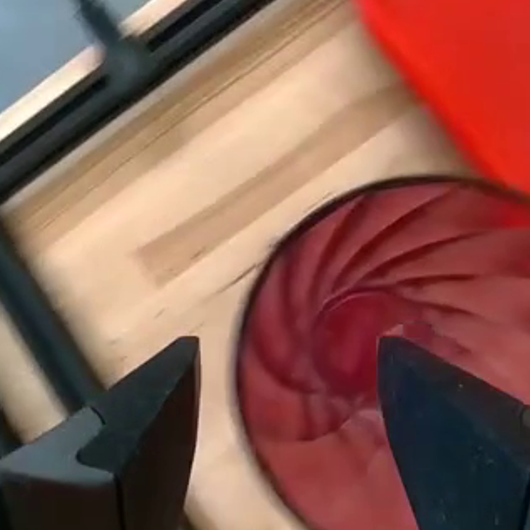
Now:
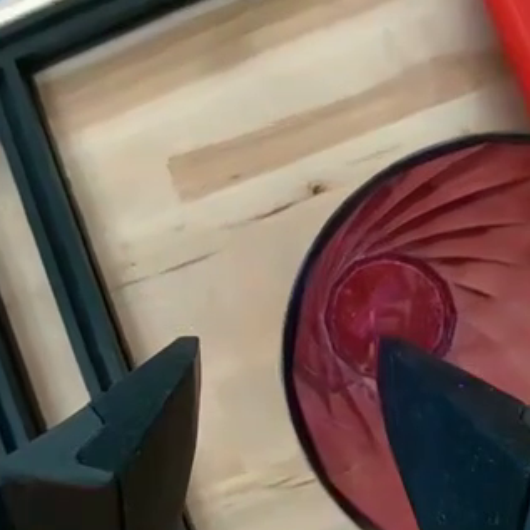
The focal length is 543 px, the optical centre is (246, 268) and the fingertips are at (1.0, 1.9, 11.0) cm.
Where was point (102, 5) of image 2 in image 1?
[43, 135]
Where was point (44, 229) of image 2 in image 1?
[35, 347]
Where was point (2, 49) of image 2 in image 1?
out of view
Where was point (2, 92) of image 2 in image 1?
out of view
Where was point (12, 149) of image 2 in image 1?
out of view
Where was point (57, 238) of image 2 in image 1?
[50, 351]
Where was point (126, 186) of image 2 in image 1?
[101, 287]
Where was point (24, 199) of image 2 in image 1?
[12, 323]
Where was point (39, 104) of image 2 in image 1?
[7, 234]
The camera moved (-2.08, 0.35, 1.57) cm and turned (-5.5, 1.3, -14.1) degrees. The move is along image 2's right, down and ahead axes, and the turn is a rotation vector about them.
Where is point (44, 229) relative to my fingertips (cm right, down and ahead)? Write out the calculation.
Match in image 1: (35, 347)
Lens distortion: small
Without the rotation = (35, 347) rotated by (5.5, -1.3, 14.1) degrees = (15, 240)
Parallax in x = 15 - 44 = -29 px
Pixels from centre = 15 - 246 = -231 px
Depth = (focal length · move right - pixels from centre · move ahead) / parallax = (543 · (-2.08) - (-231) · 1.57) / (-29) = (-1129.44 - (-362.67)) / (-29) = -766.77 / (-29) = 26.4 cm
Right of the camera = (x - centre x) · depth / focal length = (44 - 246) · 26.4 / 543 = -9.8 cm
Down from the camera = (y - centre y) · depth / focal length = (229 - 268) · 26.4 / 543 = -1.9 cm
Offset = (right, down, depth) - fingertips = (-9.8, -1.9, 26.4) - (1.0, 1.9, 11.0) = (-10.8, -3.8, 15.4) cm
Between the fingers? no
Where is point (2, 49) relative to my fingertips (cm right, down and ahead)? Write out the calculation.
Match in image 1: out of view, so can't triangulate
Estimated depth ≈ 27.1 cm
Right of the camera ≈ -12.3 cm
Down from the camera ≈ -11.1 cm
Offset = (right, down, depth) - fingertips = (-12.3, -11.1, 27.1) - (1.0, 1.9, 11.0) = (-13.3, -13.0, 16.1) cm
Between the fingers? no
